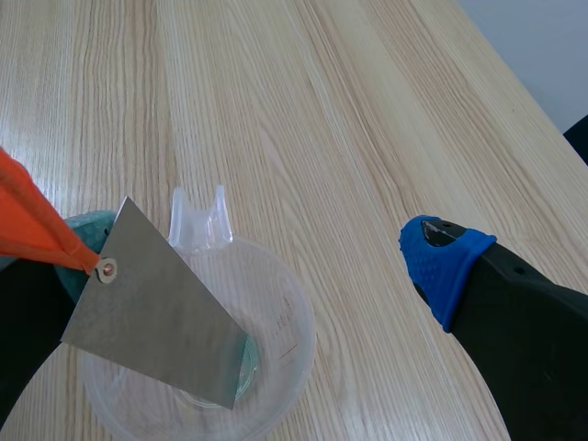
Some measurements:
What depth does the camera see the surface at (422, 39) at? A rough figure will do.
440 mm.
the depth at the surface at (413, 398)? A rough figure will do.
228 mm.
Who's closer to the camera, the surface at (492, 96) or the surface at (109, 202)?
The surface at (109, 202).
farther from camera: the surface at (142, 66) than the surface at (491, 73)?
No.
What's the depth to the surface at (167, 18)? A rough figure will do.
393 mm.
